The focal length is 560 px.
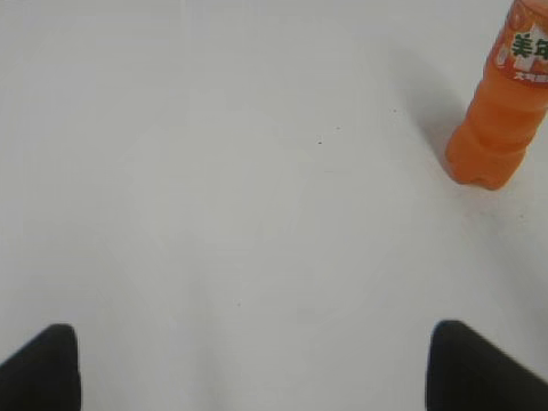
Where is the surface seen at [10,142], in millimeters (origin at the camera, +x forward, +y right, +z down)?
(493, -236, -57)

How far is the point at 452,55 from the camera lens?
0.639 meters

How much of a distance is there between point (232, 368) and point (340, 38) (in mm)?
419

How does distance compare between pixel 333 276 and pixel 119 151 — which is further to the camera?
pixel 119 151

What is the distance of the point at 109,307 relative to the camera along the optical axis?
0.392 metres

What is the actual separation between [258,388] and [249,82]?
0.327 m

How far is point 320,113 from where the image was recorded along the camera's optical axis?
554 mm

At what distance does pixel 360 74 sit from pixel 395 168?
141mm

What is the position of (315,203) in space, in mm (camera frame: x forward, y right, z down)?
(474, 35, -1)

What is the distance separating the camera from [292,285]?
417 millimetres

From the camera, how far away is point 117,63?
1.918ft

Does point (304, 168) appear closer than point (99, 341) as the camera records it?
No

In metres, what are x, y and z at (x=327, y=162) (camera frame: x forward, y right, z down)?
(0.508, 0.048, -0.039)

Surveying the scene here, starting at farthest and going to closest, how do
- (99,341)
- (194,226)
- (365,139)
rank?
1. (365,139)
2. (194,226)
3. (99,341)

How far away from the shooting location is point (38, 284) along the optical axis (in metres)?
0.399

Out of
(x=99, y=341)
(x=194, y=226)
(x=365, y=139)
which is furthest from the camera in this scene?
(x=365, y=139)

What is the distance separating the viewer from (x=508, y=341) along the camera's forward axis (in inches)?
15.83

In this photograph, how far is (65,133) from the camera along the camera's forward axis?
1.662ft

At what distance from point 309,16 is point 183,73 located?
7.41 inches

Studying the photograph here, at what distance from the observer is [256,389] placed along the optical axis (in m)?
0.363

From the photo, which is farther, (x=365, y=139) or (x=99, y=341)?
(x=365, y=139)

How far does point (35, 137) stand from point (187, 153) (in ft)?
0.455

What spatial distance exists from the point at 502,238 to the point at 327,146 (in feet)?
0.547
